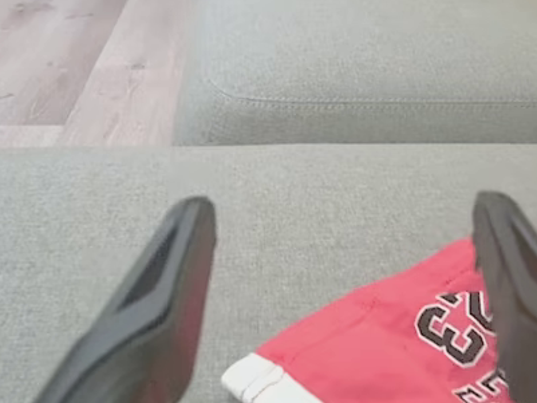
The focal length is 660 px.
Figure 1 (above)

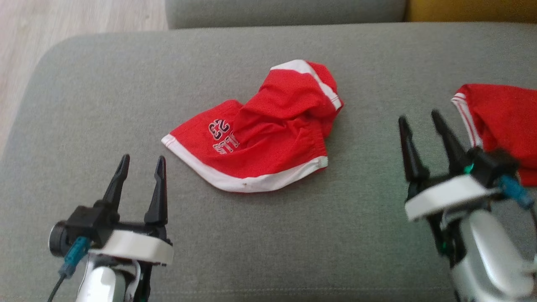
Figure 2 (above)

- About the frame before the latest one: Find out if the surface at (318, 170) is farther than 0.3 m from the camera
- Yes.
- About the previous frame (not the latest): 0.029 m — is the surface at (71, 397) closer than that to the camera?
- No.
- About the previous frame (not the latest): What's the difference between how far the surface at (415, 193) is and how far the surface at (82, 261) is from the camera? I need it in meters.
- Around 0.055 m.
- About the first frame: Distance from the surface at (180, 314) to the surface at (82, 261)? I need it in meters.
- Around 0.268 m.
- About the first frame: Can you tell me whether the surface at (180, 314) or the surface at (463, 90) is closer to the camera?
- The surface at (180, 314).
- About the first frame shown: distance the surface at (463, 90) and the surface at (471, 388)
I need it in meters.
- Around 0.453 m.
